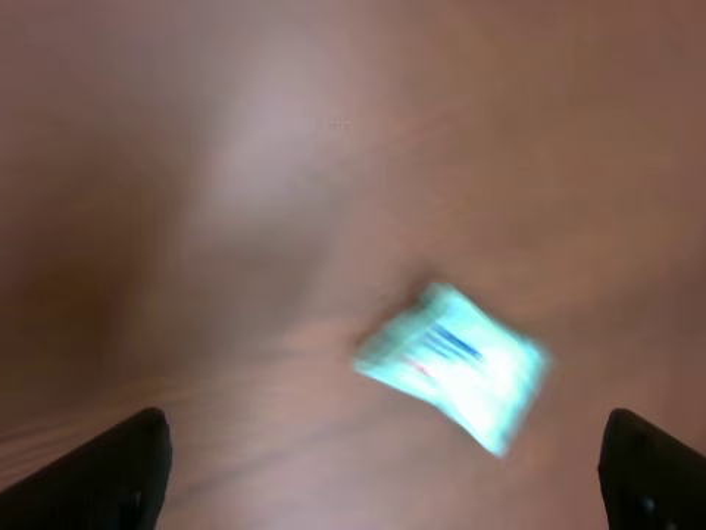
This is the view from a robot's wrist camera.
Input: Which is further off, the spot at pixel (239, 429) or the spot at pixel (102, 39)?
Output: The spot at pixel (239, 429).
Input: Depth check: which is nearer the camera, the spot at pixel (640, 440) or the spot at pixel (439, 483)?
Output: The spot at pixel (640, 440).
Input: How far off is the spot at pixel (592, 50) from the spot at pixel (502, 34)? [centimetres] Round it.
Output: Roughly 8 centimeters.
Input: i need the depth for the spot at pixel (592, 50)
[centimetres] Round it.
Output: Roughly 35 centimeters.
